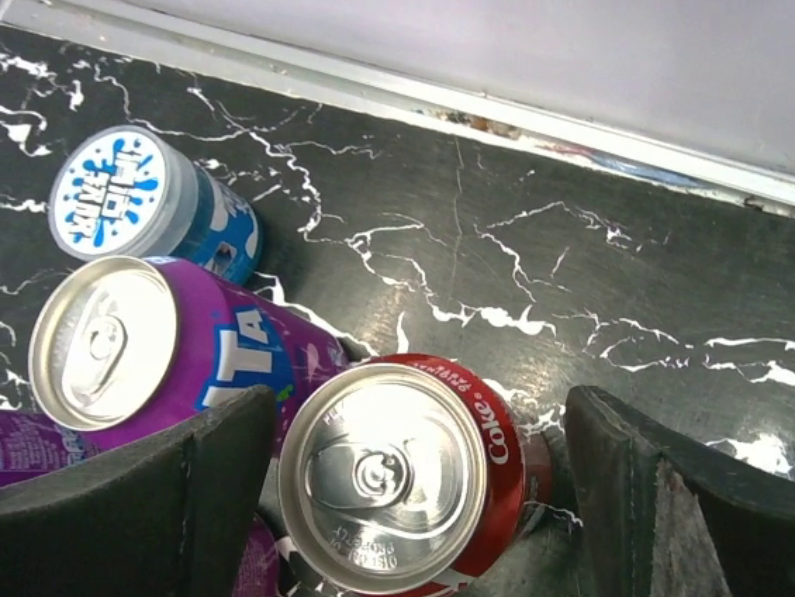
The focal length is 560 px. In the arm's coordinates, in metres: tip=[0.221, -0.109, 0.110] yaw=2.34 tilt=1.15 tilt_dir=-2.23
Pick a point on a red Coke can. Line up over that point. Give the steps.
Red Coke can: at (401, 478)
Where the gripper would land: (421, 397)
Gap right in the picture ≈ 0.002 m
Gap up in the picture ≈ -0.021 m
Picture right, in the arm's axes = (cos(yaw), sin(yaw)) = (cos(2.34), sin(2.34)) = (-0.696, 0.718)
Picture up, in the arm's axes = (-sin(yaw), cos(yaw)) = (-0.718, -0.696)
Move = gap right × picture right + gap up × picture up = 0.002 × (-0.696, 0.718) + (-0.021) × (-0.718, -0.696) = (0.014, 0.016) m
Target = tip + move = (0.221, -0.109) + (0.014, 0.016) = (0.235, -0.093) m
Length of the move = √(0.014² + 0.016²) = 0.021 m
Lined up before the move (within 0.02 m)? 0.021 ≥ 0.02, so no
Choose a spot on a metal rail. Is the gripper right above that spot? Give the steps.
Metal rail: at (563, 126)
Where the gripper would land: (421, 397)
Gap right in the picture ≈ 0.036 m
Gap up in the picture ≈ 0.151 m
Picture right, in the arm's axes = (cos(yaw), sin(yaw)) = (cos(2.34), sin(2.34)) = (-0.696, 0.718)
Picture up, in the arm's axes = (-sin(yaw), cos(yaw)) = (-0.718, -0.696)
Move = gap right × picture right + gap up × picture up = 0.036 × (-0.696, 0.718) + 0.151 × (-0.718, -0.696) = (-0.133, -0.079) m
Target = tip + move = (0.221, -0.109) + (-0.133, -0.079) = (0.088, -0.188) m
Length of the move = √((-0.133)² + (-0.079)²) = 0.155 m
Lined up (within 0.02 m)? 0.155 ≥ 0.02, so no
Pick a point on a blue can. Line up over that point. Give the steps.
Blue can: at (134, 203)
Where the gripper would land: (421, 397)
Gap right in the picture ≈ -0.138 m
Gap up in the picture ≈ 0.092 m
Picture right, in the arm's axes = (cos(yaw), sin(yaw)) = (cos(2.34), sin(2.34)) = (-0.696, 0.718)
Picture up, in the arm's axes = (-sin(yaw), cos(yaw)) = (-0.718, -0.696)
Move = gap right × picture right + gap up × picture up = -0.138 × (-0.696, 0.718) + 0.092 × (-0.718, -0.696) = (0.030, -0.163) m
Target = tip + move = (0.221, -0.109) + (0.030, -0.163) = (0.251, -0.272) m
Length of the move = √(0.030² + (-0.163)²) = 0.166 m
Lined up before the move (within 0.02 m)? 0.166 ≥ 0.02, so no
